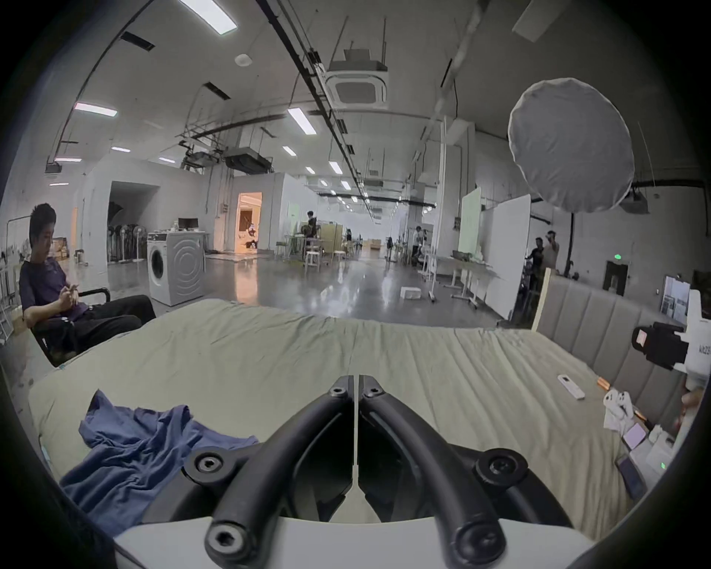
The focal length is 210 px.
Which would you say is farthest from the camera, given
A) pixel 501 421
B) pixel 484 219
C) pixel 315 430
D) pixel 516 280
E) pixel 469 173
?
pixel 469 173

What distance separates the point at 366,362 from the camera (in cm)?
64.4

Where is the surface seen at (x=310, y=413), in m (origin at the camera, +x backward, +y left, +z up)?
(-0.071, 0.018, -0.050)

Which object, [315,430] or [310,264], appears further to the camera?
[310,264]

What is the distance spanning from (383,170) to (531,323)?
7.056 meters

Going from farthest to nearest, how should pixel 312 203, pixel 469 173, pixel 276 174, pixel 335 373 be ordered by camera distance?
pixel 312 203
pixel 276 174
pixel 469 173
pixel 335 373

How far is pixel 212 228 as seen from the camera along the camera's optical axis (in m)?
6.002

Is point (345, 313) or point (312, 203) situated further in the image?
point (312, 203)

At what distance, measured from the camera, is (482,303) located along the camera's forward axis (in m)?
3.396

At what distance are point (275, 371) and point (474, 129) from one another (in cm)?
770.9

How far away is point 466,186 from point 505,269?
3.879m

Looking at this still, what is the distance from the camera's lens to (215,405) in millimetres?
359

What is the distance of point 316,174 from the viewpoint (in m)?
7.398

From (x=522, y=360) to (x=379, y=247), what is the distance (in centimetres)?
660.3

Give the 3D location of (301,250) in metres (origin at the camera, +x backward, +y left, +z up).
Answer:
(-6.453, 1.712, 1.103)

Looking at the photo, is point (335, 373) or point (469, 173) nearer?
point (335, 373)

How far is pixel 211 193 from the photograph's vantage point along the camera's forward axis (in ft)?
18.965

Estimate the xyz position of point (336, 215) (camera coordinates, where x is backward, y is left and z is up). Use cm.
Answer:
(-731.6, 68.9, 251.6)

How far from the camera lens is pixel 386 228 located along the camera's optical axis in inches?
283.90

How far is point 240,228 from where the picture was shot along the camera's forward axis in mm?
6791

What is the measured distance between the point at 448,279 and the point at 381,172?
491.7 centimetres

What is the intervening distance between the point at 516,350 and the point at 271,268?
16.112 feet

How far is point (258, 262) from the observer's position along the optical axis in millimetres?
5376
